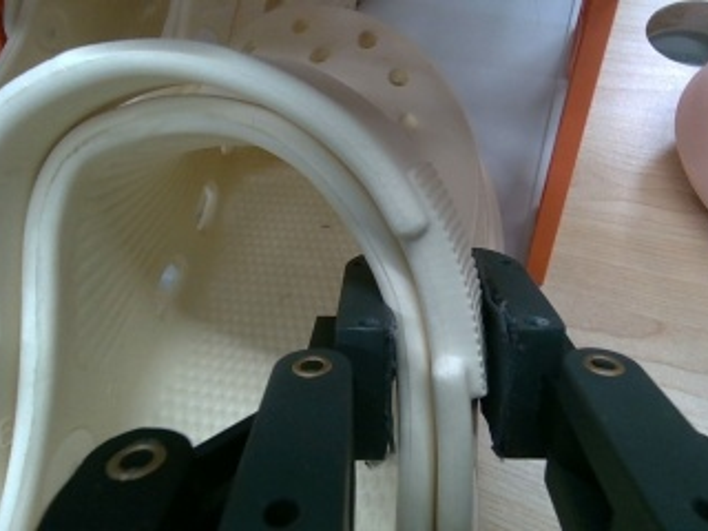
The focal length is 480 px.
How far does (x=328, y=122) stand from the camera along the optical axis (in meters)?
0.076

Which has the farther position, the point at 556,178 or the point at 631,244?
the point at 631,244

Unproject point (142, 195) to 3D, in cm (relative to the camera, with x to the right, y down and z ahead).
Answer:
(-6.0, -2.0, 14.3)

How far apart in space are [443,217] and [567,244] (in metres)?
0.127

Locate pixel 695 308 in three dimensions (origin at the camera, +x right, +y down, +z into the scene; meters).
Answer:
(0.124, 0.016, 0.165)

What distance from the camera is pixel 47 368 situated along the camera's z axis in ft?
0.347

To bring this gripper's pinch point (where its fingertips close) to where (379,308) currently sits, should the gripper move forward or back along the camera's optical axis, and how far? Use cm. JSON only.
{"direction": "back", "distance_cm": 2.9}

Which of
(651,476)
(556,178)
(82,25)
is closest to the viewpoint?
(651,476)

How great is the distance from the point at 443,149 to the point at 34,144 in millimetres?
100

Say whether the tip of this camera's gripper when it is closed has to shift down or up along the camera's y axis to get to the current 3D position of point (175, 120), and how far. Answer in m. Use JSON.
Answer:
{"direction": "up", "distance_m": 0.032}

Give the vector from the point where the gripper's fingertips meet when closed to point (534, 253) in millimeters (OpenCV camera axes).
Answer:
(45, -11, 51)

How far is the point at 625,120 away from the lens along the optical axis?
209mm

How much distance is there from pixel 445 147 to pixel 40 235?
0.340ft

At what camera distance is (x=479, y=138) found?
208 millimetres

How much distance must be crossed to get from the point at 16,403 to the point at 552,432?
10.4 centimetres

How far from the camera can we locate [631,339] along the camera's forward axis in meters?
0.165

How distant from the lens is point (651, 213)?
0.185 metres

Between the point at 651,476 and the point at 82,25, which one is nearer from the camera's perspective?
the point at 651,476

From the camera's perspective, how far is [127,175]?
0.384ft

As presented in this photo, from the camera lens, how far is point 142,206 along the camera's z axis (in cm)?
14.9

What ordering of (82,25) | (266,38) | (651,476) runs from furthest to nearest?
(82,25) → (266,38) → (651,476)

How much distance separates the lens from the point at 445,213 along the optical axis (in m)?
0.083

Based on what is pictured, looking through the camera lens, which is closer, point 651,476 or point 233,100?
point 651,476

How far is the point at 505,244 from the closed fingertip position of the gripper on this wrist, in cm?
8.2

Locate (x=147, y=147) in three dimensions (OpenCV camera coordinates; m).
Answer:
(-0.040, -0.023, 0.098)

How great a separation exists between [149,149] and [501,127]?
0.511ft
